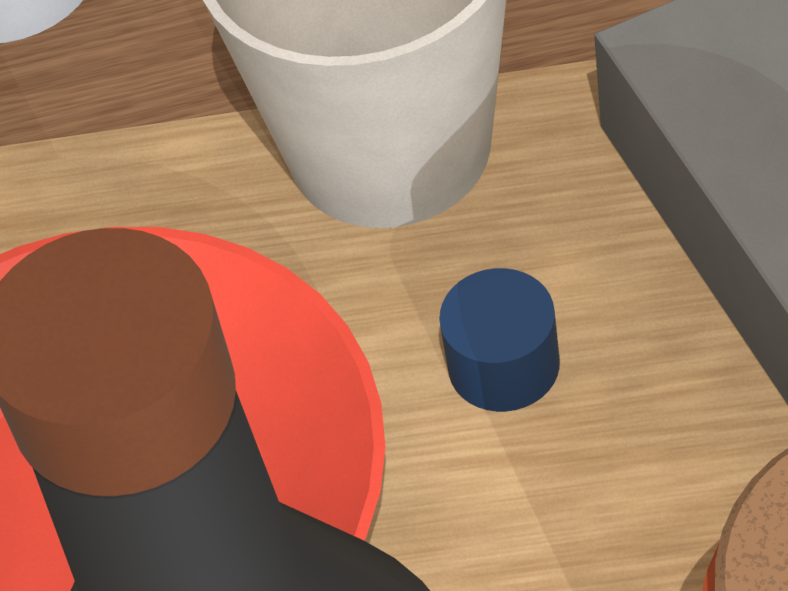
(1) I'm wondering how far point column 706, row 550 is from the cylinder at column 500, row 339. Reply in plain English.
Solution: I get 7.6 centimeters.
(2) What's the depth to the cylinder at column 500, row 339? Reply in plain English.
Solution: Depth: 62.8 centimeters.
(3) So how far away from us is point column 312, row 326 in this picture? Reply in plain English.
Solution: 64.1 centimeters from the camera.
(4) What's the camera's distance to point column 706, row 550? Reply in plain English.
Solution: The camera is 61.2 centimeters from point column 706, row 550.
